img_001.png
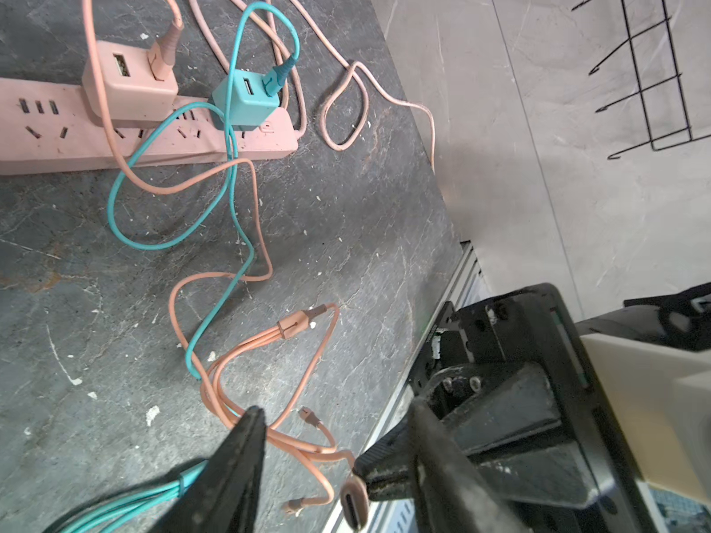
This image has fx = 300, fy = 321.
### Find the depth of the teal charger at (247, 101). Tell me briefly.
About 21.7 cm from the camera.

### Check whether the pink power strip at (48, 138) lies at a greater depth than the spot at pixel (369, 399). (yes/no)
no

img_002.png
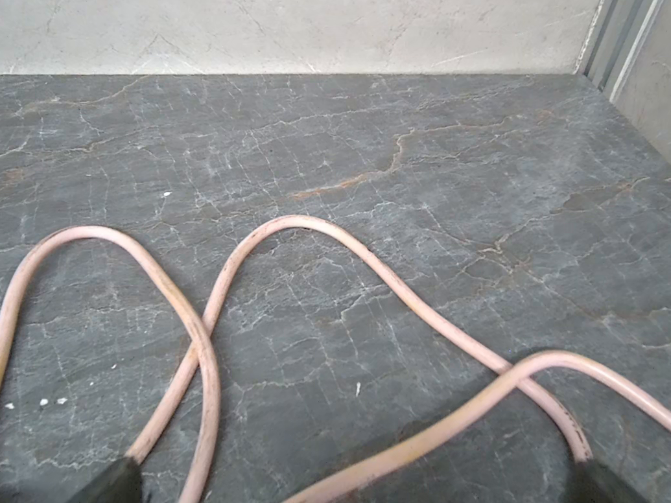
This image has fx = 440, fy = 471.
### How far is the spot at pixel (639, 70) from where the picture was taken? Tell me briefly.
Depth: 40.6 cm.

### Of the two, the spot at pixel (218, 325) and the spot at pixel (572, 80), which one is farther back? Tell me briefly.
The spot at pixel (572, 80) is the farther one.

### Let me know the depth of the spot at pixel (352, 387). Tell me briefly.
Close to 20.4 cm.

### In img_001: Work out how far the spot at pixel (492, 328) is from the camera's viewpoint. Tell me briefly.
The camera is 13.2 cm from the spot at pixel (492, 328).

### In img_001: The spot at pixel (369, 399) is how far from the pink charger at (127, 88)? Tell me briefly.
That's roughly 36.5 cm.

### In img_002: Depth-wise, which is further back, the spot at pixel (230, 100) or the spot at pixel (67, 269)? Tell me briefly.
It's the spot at pixel (230, 100).

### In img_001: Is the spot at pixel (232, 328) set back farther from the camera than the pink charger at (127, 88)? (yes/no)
yes

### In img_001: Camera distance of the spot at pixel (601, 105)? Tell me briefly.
About 52.6 cm.

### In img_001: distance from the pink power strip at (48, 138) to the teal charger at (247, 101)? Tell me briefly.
Somewhere around 12.2 cm.

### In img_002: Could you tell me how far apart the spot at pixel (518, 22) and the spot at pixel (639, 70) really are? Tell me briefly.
Just about 13.1 cm.

